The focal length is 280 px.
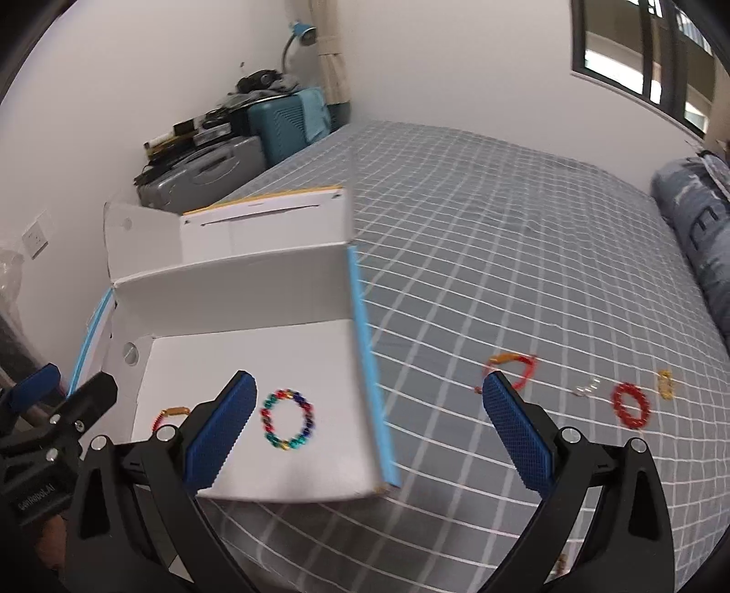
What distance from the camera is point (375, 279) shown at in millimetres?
435

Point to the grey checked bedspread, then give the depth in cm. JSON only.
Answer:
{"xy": [479, 256], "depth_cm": 48.8}

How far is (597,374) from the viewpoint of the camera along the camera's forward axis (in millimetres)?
286

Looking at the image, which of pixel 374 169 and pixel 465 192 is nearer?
pixel 465 192

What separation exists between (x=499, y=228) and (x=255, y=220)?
50.7 centimetres

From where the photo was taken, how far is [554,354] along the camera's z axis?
32.0 centimetres

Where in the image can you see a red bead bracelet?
(632, 405)

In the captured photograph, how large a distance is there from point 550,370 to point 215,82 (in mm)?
1361

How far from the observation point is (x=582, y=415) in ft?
0.812

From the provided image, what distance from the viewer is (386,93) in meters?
1.012

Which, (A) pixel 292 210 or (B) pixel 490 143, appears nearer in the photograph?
(A) pixel 292 210

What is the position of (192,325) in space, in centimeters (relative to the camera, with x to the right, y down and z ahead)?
(-25.4, 4.0, 33.7)

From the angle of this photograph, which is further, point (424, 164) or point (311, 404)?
point (424, 164)

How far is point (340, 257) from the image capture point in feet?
0.974

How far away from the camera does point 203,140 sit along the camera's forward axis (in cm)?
73.3

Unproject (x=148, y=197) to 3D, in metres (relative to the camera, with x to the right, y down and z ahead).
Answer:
(-0.693, -0.306, 0.621)

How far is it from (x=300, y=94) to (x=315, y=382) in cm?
112.8

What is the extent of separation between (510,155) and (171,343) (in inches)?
44.58

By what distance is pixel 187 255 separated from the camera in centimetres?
47.4
